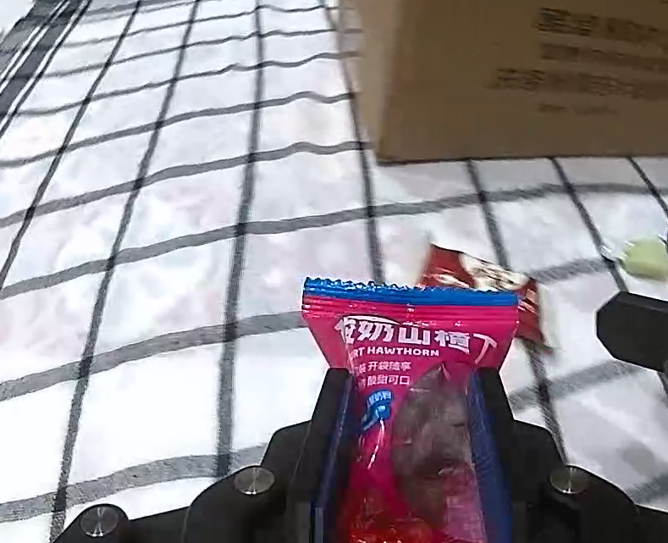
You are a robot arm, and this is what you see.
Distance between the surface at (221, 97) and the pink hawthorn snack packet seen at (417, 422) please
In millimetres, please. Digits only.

261

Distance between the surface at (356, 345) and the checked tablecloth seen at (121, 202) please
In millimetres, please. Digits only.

168

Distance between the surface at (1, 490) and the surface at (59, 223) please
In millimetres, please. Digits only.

133

